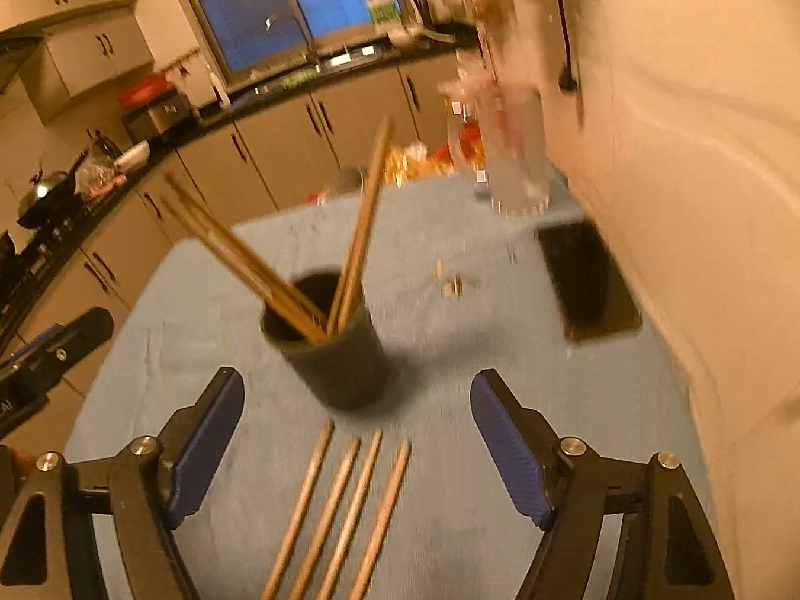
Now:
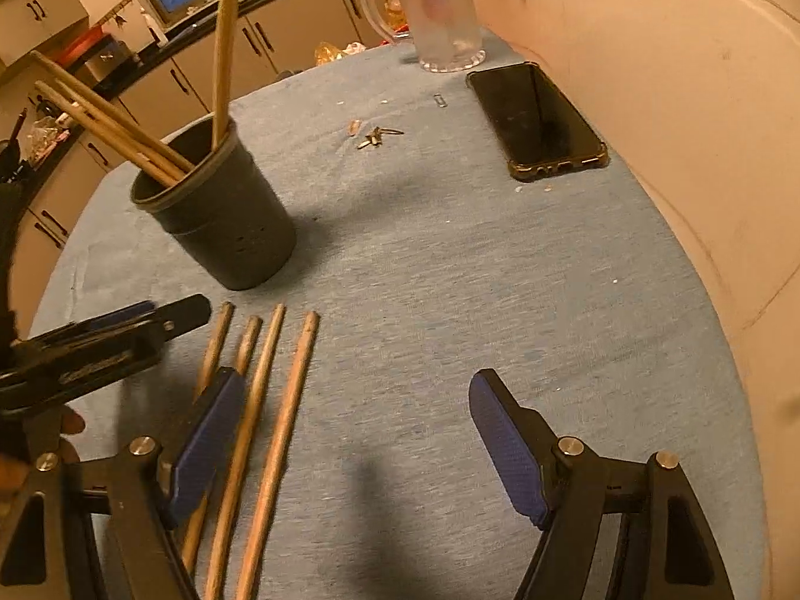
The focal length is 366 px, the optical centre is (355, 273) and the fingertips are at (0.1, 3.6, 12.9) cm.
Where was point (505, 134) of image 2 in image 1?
[563, 299]
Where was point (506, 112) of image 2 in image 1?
[565, 276]
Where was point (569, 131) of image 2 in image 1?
[615, 301]
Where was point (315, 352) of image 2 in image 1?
[408, 472]
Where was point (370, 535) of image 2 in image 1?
out of view
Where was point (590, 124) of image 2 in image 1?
[632, 294]
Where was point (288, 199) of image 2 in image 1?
[380, 334]
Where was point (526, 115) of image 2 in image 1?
[581, 281]
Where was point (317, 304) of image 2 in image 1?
[409, 433]
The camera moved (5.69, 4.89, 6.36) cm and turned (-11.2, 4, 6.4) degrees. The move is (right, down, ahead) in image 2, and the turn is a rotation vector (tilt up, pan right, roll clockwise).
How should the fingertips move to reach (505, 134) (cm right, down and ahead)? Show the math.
Same point in image 1: (563, 299)
Lens distortion: too large to triangulate
Depth ≈ 24.3 cm
Right of the camera ≈ 11.3 cm
Down from the camera ≈ -10.4 cm
From the fingertips = (right, down, depth) - fingertips = (11.3, -10.4, 24.3) - (0.1, 3.6, 12.9) = (11.2, -14.0, 11.4) cm
Between the fingers? no
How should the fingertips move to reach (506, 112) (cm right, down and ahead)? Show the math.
Same point in image 1: (565, 276)
Lens distortion: too large to triangulate
Depth ≈ 25.6 cm
Right of the camera ≈ 12.2 cm
Down from the camera ≈ -13.1 cm
From the fingertips = (right, down, depth) - fingertips = (12.2, -13.1, 25.6) - (0.1, 3.6, 12.9) = (12.1, -16.7, 12.7) cm
Between the fingers? no
